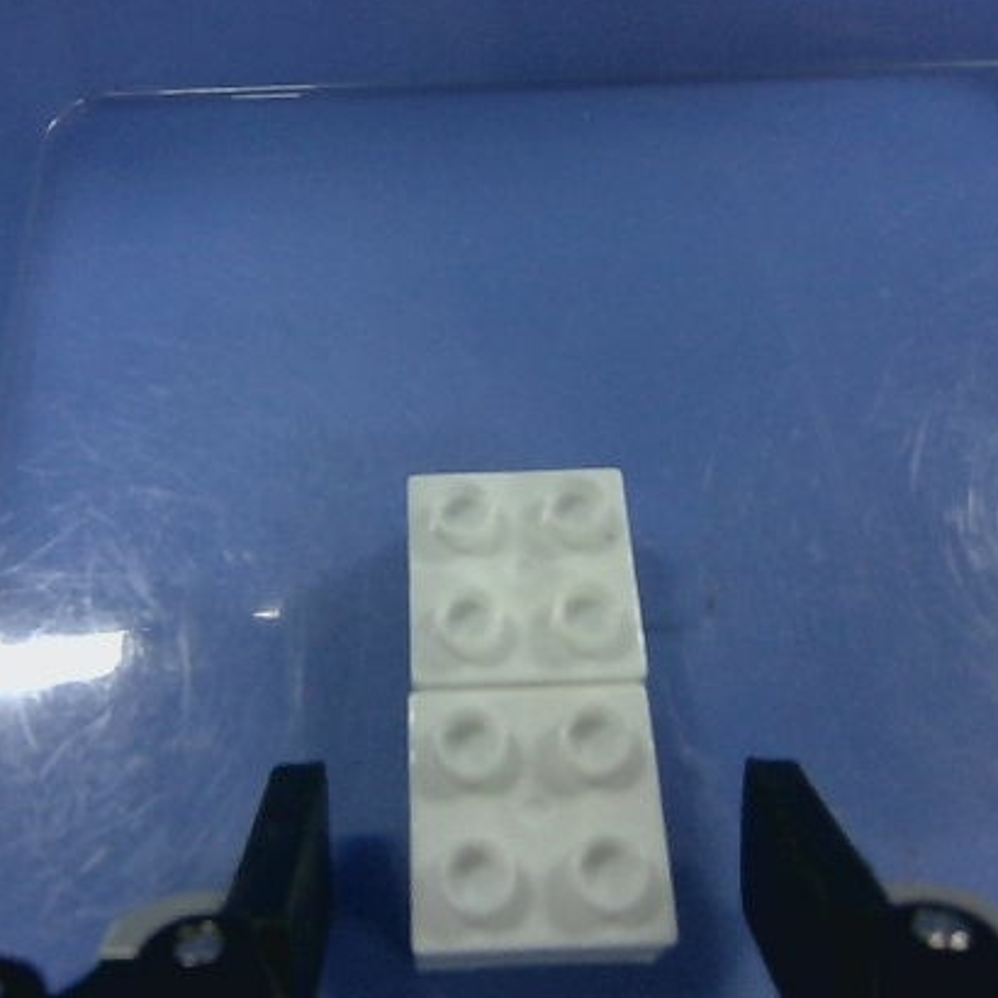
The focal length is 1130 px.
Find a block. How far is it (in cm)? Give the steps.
Pixel: (524, 597)
Endpoints: (410, 582), (634, 574)
Size in pixels = √((634 - 410)² + (582 - 574)²) = 224 px
Physical size ≈ 3.2 cm
Depth = focal length · physical size / size in pixels = 1130 · 3.2 / 224 = 16.1 cm
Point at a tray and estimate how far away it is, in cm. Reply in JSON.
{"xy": [799, 205], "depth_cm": 22.4}
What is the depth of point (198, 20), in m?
0.23
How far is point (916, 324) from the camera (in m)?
0.21
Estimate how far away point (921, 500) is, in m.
0.19
